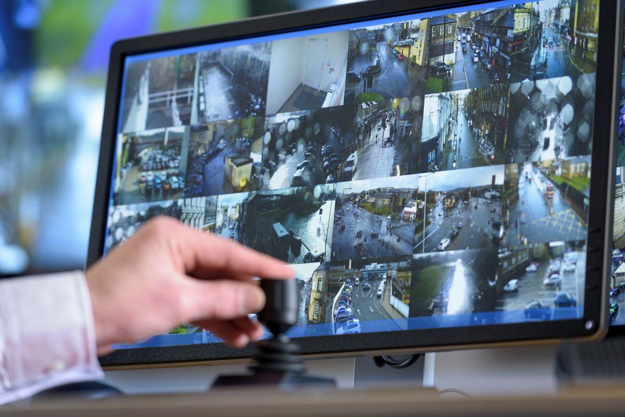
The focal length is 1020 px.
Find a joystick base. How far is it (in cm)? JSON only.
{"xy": [276, 368], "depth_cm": 79.4}
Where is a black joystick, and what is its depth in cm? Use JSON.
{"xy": [278, 347], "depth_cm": 81.2}
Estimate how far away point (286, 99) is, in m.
1.128
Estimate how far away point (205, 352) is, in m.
1.090
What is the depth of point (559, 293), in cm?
93.1
